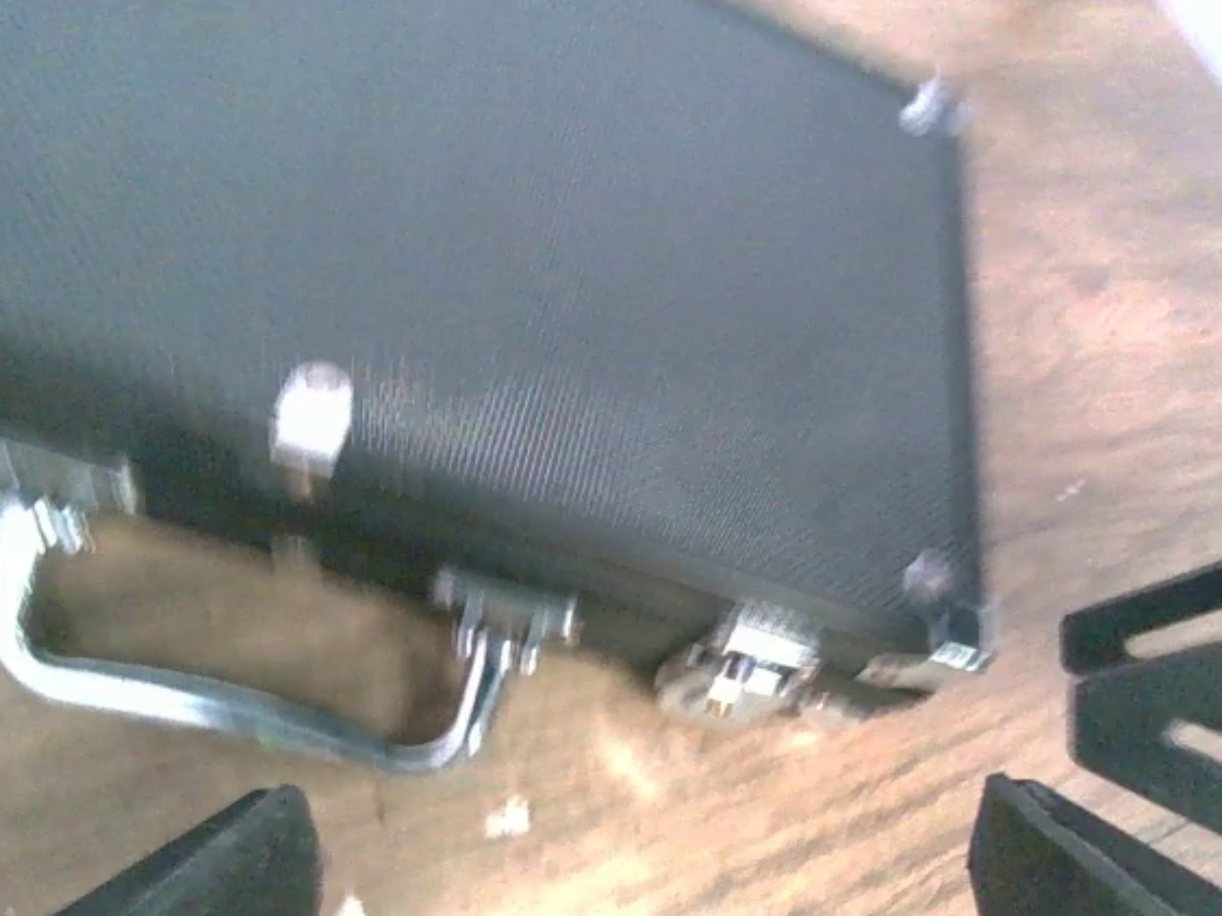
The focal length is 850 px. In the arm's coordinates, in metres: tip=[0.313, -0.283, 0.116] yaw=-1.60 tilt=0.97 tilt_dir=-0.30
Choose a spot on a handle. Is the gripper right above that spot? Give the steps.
Handle: pixel (189, 702)
Spot straight below the gripper: (466, 902)
Offset right in the picture: about -0.063 m
Offset up in the picture: about 0.037 m
Picture right, in the arm's axes = (cos(yaw), sin(yaw)) = (cos(-1.60), sin(-1.60)) = (-0.029, -1.000)
Picture up, in the arm's axes = (-sin(yaw), cos(yaw)) = (1.000, -0.029)
Move = offset right * picture right + offset up * picture up = -0.063 * (-0.029, -1.000) + 0.037 * (1.000, -0.029) = (0.039, 0.062) m
New position = tip + move = (0.313, -0.283) + (0.039, 0.062) = (0.352, -0.221) m
Length of the move = sqrt(0.039^2 + 0.062^2) = 0.073 m
Lined up (within 0.02 m)? 0.073 >= 0.02, so no
